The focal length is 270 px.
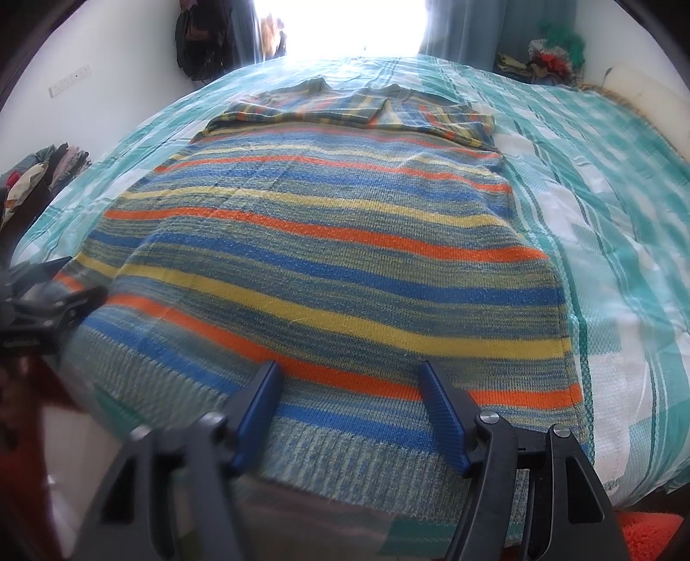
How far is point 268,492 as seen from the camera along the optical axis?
0.253 ft

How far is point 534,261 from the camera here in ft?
0.397

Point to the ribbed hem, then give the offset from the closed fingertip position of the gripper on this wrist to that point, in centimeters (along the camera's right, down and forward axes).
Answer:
(345, 449), offset (-0.2, 2.0, -4.3)

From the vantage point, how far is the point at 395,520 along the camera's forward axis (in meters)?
0.072

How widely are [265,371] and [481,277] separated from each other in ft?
0.364

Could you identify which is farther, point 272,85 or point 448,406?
point 272,85

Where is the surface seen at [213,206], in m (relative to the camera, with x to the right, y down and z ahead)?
(-0.094, -0.063, 0.160)

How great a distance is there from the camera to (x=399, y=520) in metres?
0.071

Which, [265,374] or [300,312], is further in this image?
[300,312]

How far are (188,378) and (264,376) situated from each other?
0.037m

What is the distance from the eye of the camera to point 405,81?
45.8 centimetres

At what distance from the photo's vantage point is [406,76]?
1.629 feet

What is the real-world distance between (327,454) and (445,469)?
0.045m

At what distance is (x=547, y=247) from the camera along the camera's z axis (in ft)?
0.475

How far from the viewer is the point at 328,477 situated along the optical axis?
7.9cm

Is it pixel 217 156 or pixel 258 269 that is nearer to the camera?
pixel 258 269

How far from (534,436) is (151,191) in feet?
1.028

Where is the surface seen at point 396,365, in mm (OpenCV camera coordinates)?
(20, 29, 108)
